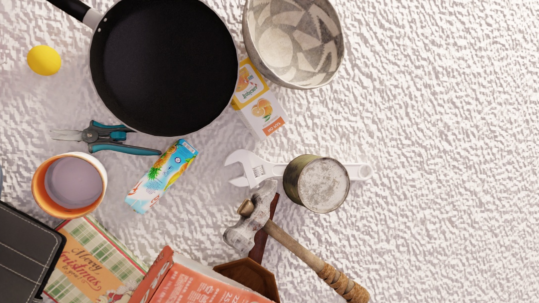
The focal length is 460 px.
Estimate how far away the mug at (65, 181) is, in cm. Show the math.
Opposite edges: (31, 184), (107, 184)
True size ≈ 10.2 cm
Size in the image = 107 - 31 = 76 px
Depth = focal length · true size / size in the image = 460 · 10.2 / 76 = 61.7 cm
